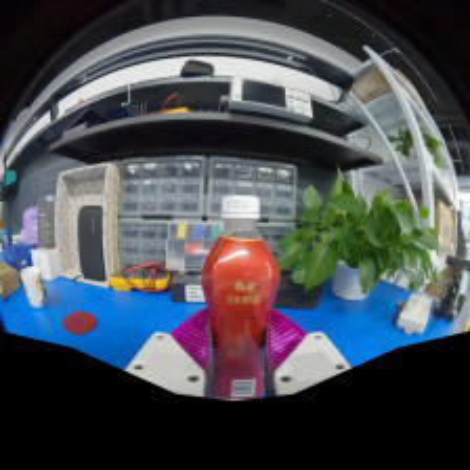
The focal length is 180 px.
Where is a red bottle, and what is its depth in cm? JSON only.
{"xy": [240, 275], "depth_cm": 9.4}
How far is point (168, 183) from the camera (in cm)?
53.3
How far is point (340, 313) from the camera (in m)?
0.369
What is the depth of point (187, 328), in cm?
10.1
